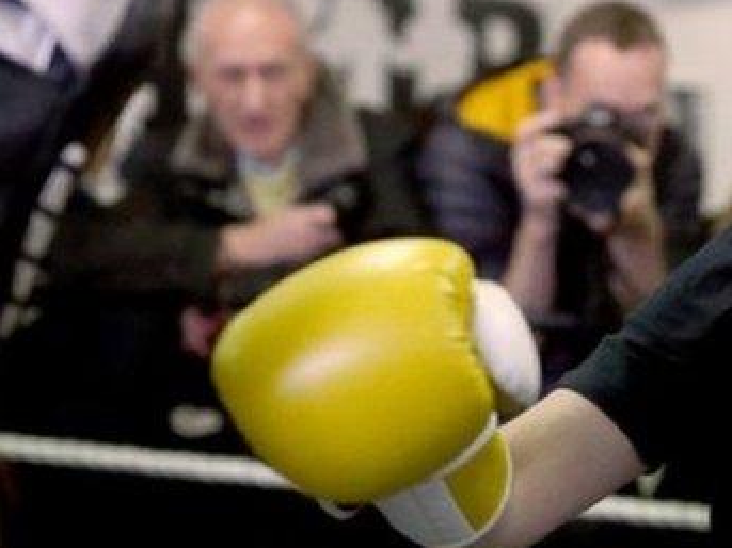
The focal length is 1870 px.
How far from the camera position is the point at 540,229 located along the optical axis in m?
2.25

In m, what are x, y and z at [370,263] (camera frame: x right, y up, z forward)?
(0.00, 0.01, 1.18)

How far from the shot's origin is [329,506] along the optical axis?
1.24 meters

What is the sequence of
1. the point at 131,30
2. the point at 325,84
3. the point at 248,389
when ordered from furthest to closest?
the point at 325,84, the point at 248,389, the point at 131,30

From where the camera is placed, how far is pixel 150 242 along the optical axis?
2.38m

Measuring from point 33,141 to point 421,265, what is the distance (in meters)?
0.42

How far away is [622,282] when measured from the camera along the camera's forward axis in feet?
7.64

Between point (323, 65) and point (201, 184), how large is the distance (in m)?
0.29

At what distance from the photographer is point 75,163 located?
33.6 inches

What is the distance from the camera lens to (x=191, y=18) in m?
4.68

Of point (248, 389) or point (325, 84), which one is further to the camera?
point (325, 84)

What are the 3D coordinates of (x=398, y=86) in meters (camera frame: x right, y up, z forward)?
(0.08, 0.49, 4.83)

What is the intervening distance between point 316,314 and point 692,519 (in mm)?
1091

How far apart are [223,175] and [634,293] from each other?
599mm

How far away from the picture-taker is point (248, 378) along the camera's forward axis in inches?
46.0

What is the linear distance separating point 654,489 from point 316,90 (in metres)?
0.74

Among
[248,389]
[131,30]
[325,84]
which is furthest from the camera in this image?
[325,84]

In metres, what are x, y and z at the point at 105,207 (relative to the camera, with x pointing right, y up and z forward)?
(-0.35, 0.09, 2.56)

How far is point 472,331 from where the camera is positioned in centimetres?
119

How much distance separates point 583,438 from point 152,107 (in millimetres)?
2872

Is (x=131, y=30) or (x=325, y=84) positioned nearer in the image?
(x=131, y=30)

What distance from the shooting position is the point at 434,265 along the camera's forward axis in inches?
46.7
